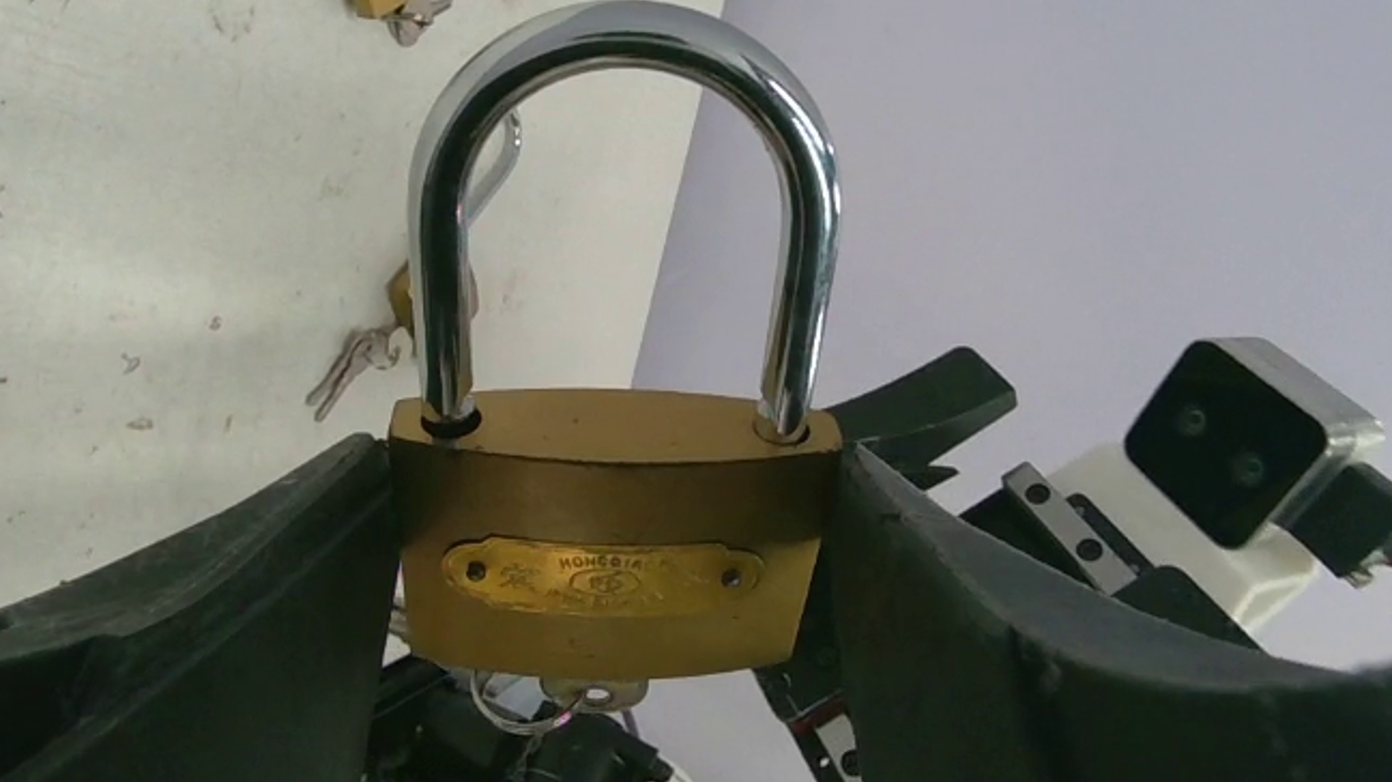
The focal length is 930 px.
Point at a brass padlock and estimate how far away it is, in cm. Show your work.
Position in the image: (611, 510)
Opposite edges: (415, 341), (819, 341)
Apparent size = 819 − 415 = 404 px
True size ≈ 5.5 cm
Depth = focal length × true size / apparent size = 930 × 5.5 / 404 = 12.7 cm
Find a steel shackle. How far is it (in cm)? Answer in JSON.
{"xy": [630, 33], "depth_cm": 10.5}
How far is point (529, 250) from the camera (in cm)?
56.5
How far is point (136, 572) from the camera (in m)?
0.09
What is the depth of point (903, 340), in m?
0.79
